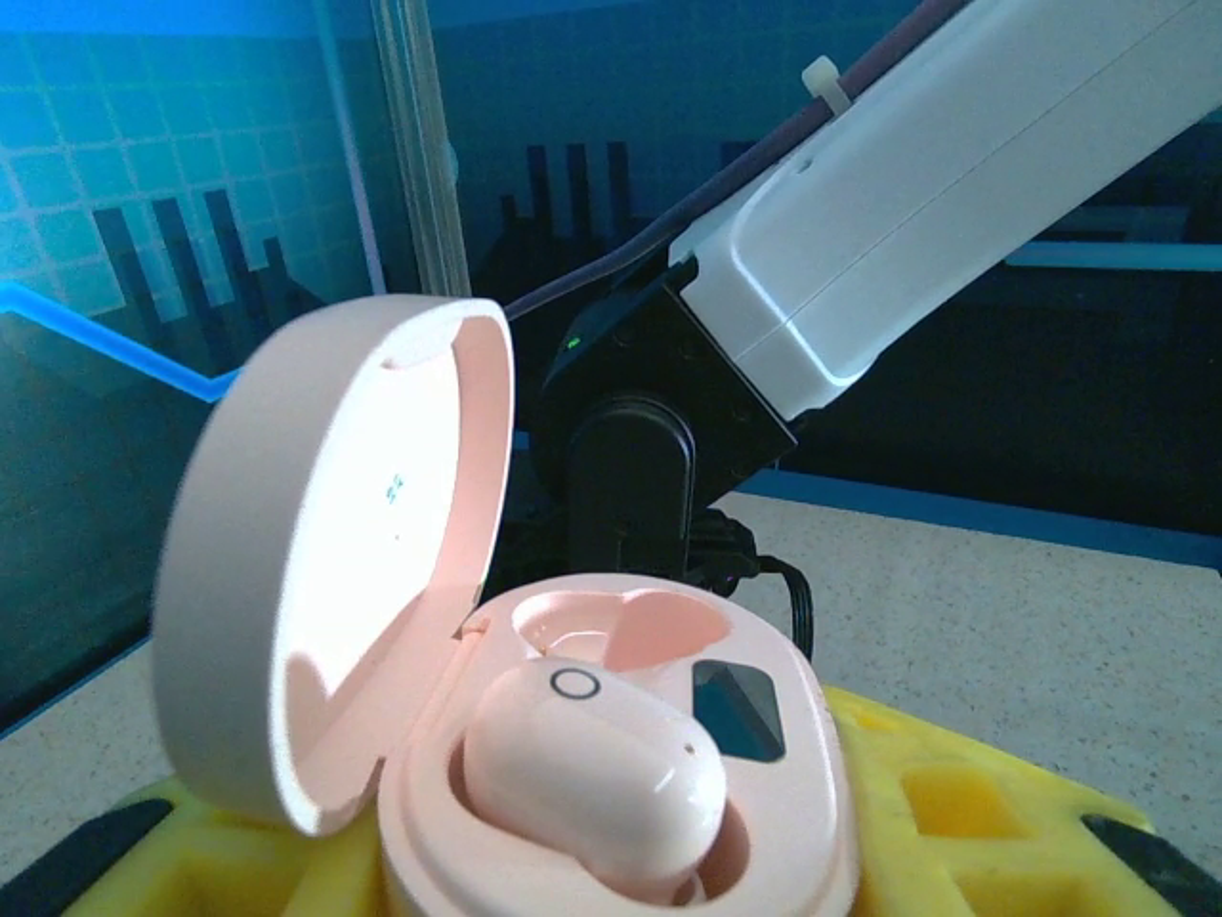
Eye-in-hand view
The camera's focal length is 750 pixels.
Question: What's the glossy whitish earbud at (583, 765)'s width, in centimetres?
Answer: 1.6 centimetres

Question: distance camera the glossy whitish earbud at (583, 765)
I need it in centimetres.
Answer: Its depth is about 6.4 centimetres.

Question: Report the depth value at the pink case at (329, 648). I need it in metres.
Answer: 0.081 metres from the camera.

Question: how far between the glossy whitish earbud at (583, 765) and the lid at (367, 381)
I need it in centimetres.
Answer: That's roughly 3.8 centimetres.

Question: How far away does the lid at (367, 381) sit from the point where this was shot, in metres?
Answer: Approximately 0.064 metres.

